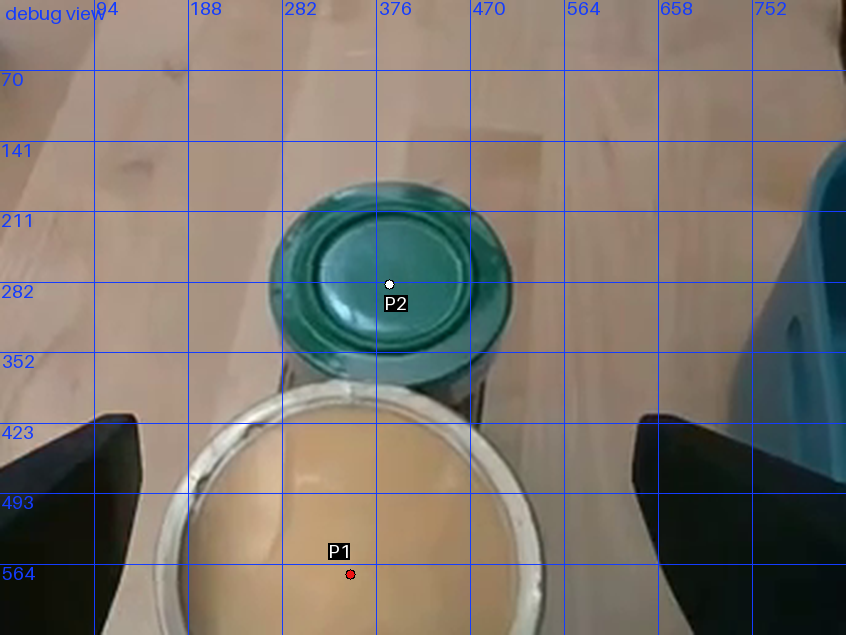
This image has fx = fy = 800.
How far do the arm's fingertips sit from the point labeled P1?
21 millimetres
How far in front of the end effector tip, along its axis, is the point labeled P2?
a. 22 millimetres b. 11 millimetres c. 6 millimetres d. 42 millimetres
d
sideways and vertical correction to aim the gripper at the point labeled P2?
right by 4 millimetres, up by 12 millimetres
